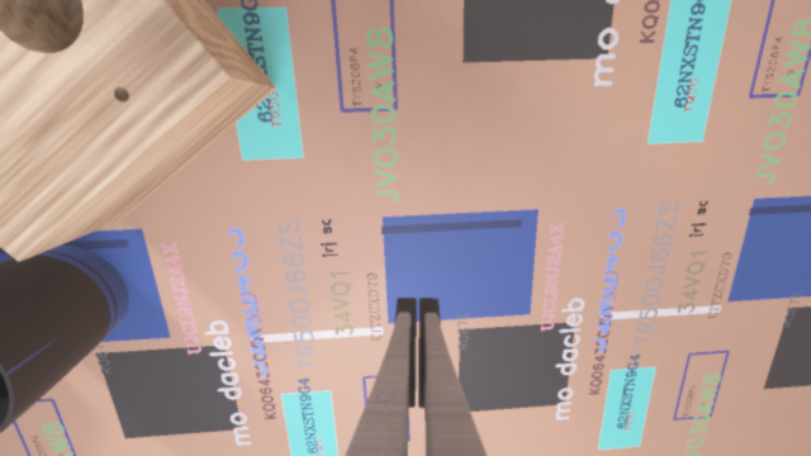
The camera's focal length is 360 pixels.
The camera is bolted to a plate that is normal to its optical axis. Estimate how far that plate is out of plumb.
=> Roughly 72°.
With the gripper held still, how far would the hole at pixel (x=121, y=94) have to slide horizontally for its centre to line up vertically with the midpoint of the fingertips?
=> Roughly 0.128 m.
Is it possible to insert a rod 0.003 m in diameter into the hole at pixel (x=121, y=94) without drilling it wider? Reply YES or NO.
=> YES.
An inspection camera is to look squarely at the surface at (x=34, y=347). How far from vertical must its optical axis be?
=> Roughly 88°.
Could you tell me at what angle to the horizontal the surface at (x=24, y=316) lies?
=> Roughly 88°.
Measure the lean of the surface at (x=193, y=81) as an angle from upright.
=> Roughly 90°.
